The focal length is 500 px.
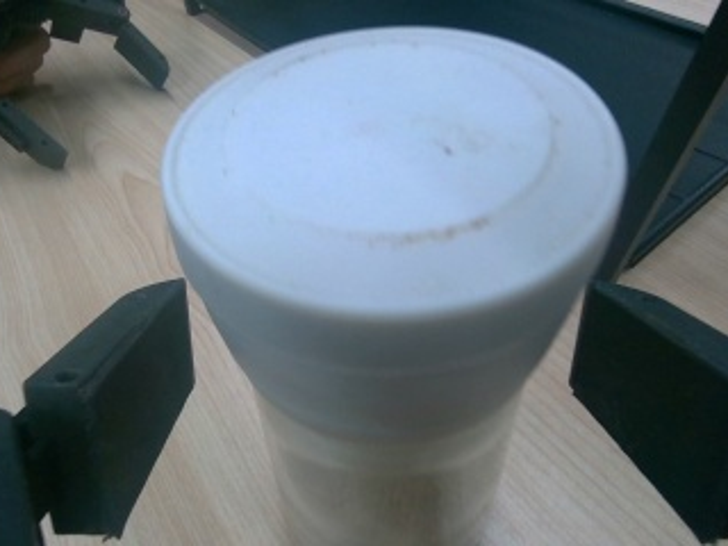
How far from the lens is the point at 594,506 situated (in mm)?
159

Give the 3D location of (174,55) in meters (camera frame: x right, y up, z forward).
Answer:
(-0.141, 0.161, 0.357)

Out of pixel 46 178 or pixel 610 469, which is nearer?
pixel 610 469

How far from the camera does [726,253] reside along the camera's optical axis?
0.22m

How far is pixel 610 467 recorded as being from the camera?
0.17m

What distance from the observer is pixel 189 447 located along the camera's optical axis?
0.558 feet

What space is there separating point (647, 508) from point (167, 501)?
152 mm

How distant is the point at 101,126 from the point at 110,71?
0.237 feet

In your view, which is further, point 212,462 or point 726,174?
point 726,174

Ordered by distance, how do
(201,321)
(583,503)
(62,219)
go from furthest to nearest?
(62,219) > (201,321) > (583,503)

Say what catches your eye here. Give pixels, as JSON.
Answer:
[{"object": "white-lidded cylindrical jar", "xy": [392, 171]}]

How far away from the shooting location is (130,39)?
0.31 m

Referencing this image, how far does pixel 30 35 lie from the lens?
30.3 cm

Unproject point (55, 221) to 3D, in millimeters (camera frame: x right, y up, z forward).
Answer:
(-159, 27, 246)

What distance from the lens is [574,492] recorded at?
0.16m

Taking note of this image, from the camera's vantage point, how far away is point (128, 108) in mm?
314

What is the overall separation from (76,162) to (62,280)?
0.307ft
